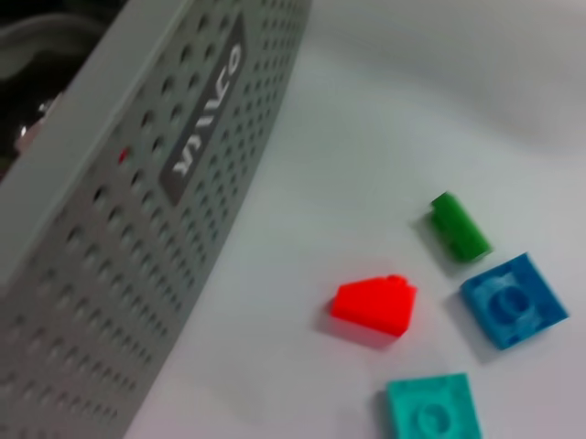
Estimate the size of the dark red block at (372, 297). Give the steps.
Physical size ≈ 3.1 cm
Edges: (339, 287), (411, 310)
Apparent size = √((411 − 339)² + (310 − 287)²) = 76 px
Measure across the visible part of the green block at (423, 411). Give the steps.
Physical size ≈ 3.3 cm
Edges: (390, 415), (473, 405)
Apparent size = √((473 − 390)² + (415 − 405)²) = 84 px
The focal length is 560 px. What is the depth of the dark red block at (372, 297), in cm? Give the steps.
Depth = focal length × physical size / apparent size = 560 × 3.1 / 76 = 22.8 cm
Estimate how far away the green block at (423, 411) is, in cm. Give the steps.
Depth = focal length × physical size / apparent size = 560 × 3.3 / 84 = 22.0 cm
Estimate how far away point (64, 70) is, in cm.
25.5
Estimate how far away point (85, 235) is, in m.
0.12
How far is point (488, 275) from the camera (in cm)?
24.2
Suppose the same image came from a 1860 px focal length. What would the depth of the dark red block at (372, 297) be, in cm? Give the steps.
Depth = focal length × physical size / apparent size = 1860 × 3.1 / 76 = 75.9 cm
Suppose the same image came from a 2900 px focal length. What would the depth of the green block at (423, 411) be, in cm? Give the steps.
Depth = focal length × physical size / apparent size = 2900 × 3.3 / 84 = 113.9 cm
